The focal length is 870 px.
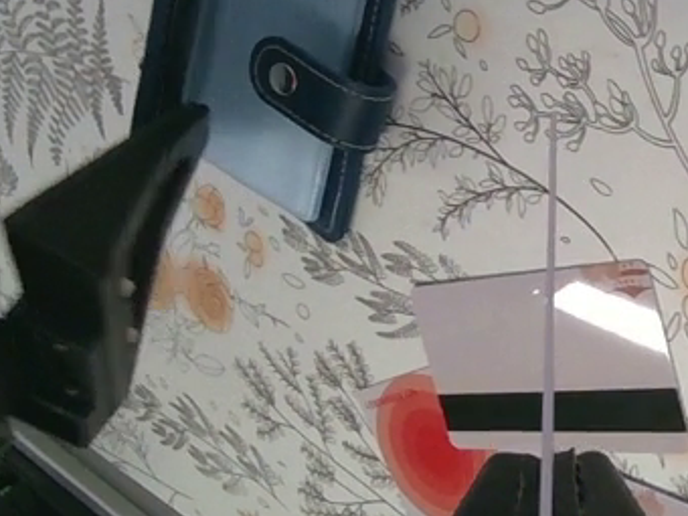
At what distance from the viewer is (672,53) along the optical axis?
7.58 inches

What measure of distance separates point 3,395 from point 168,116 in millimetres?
76

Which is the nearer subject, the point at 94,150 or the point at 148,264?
the point at 148,264

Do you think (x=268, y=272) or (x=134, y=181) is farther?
(x=268, y=272)

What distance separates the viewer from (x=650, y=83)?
0.200 m

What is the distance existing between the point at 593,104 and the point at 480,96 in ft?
0.119

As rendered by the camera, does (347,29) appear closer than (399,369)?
Yes

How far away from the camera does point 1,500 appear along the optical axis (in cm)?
50.9

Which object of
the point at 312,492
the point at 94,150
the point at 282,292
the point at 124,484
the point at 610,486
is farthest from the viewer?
the point at 124,484

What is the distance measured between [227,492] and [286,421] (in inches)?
2.52

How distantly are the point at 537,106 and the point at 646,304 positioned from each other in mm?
60

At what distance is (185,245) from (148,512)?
15.6 centimetres

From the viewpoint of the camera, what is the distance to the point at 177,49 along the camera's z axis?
28.0 cm

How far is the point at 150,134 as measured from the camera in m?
0.229

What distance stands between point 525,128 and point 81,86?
0.223 metres

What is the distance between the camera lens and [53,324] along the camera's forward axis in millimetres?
205

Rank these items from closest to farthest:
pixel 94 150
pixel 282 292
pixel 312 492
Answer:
pixel 282 292, pixel 312 492, pixel 94 150

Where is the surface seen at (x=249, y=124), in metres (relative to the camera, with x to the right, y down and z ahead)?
(-0.029, -0.043, 0.292)

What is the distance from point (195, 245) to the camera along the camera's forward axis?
0.361 meters

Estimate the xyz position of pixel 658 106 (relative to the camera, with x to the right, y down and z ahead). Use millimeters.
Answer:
(76, -37, 199)

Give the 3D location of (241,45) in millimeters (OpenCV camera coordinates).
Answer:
(-30, -66, 277)

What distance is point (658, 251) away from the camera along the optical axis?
0.693 ft

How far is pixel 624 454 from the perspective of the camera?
23.7 centimetres
